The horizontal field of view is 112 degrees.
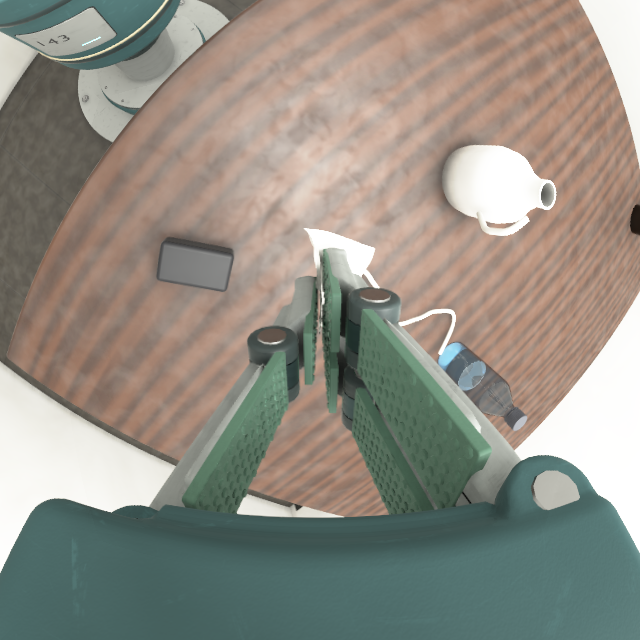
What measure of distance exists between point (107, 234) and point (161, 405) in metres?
0.274

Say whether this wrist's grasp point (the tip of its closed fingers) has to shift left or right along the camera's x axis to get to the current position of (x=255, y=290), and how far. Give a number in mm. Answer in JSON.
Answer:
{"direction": "left", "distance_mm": 86}

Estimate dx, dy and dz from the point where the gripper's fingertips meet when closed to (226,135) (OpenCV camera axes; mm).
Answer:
(-110, -212, 154)

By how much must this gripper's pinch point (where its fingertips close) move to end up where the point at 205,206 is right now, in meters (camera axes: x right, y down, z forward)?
(-0.138, -0.133, 0.185)

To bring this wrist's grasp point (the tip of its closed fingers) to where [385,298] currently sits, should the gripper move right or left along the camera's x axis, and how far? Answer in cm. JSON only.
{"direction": "right", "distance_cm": 2.3}

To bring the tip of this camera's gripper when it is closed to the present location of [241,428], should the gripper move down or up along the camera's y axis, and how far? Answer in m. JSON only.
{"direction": "down", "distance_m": 0.034}

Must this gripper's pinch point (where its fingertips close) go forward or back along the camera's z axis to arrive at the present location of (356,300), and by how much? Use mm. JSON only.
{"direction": "back", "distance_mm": 63}

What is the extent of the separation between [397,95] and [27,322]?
2.008 feet

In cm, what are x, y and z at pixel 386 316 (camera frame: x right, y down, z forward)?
(2.3, -0.1, 11.0)

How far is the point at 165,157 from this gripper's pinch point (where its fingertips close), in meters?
0.298

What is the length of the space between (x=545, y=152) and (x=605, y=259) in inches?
16.25

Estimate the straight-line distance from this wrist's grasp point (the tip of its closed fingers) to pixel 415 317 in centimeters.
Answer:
37.2

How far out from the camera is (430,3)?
29.1 cm

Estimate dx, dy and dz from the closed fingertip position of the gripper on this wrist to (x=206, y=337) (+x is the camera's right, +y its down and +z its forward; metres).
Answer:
(-0.159, 0.029, 0.261)

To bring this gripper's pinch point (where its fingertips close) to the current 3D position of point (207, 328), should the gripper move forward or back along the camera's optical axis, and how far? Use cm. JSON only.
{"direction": "forward", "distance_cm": 25.5}

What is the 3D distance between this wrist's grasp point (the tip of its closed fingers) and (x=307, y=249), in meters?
0.261

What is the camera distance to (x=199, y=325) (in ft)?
1.397

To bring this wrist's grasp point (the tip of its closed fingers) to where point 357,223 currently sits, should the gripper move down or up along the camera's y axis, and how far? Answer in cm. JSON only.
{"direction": "up", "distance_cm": 12.5}

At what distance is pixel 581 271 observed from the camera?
604 mm

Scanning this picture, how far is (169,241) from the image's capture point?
34.0 cm
